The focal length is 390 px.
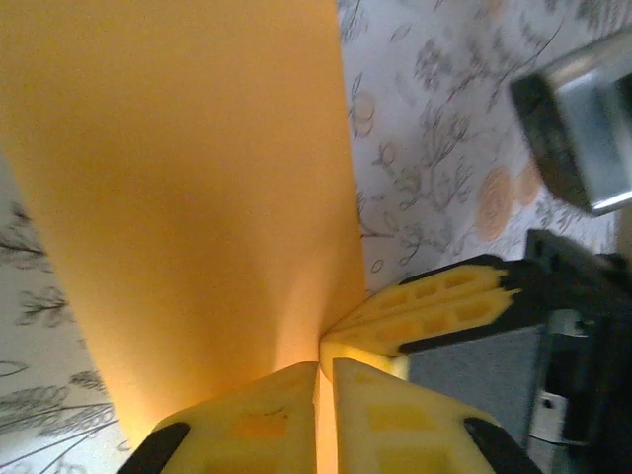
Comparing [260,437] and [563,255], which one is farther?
[563,255]

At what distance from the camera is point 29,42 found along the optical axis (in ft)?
0.23

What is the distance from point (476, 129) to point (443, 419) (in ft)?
0.47

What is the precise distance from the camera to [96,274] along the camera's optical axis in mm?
85

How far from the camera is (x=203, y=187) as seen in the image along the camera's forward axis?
0.10m

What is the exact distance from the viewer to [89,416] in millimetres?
90

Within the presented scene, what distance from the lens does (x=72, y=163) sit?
7.7 centimetres

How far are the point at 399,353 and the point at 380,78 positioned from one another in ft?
0.29

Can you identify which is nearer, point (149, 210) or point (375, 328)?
point (149, 210)

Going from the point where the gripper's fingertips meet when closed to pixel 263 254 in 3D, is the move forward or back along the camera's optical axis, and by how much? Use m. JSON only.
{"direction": "forward", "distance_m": 0.018}

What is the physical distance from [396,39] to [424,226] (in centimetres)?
7.2

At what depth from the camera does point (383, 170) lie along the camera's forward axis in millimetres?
138

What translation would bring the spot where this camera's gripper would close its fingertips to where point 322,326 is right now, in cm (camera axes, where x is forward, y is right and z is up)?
(4.1, -0.1, 0.3)

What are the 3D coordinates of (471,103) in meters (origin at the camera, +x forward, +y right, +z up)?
(0.164, 0.065, 0.058)

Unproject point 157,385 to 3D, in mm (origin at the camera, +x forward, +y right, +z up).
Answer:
(99, -42, -39)

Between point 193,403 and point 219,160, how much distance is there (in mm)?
68

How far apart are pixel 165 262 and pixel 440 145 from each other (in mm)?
116

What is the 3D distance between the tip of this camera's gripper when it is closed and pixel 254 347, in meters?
0.03

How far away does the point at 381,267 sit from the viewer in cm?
14.8

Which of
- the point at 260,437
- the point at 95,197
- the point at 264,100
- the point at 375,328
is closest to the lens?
the point at 260,437

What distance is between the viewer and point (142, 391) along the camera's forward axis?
0.10 meters

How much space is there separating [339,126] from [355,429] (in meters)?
0.09

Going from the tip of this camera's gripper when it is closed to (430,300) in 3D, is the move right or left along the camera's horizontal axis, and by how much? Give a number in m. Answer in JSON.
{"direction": "right", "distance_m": 0.035}

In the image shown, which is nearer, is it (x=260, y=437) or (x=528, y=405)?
(x=260, y=437)

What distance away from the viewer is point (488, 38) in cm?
16.3

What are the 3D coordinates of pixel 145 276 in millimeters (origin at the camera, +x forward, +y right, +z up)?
(92, -42, -9)

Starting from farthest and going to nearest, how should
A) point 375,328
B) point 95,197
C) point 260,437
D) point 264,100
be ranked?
point 375,328
point 264,100
point 95,197
point 260,437
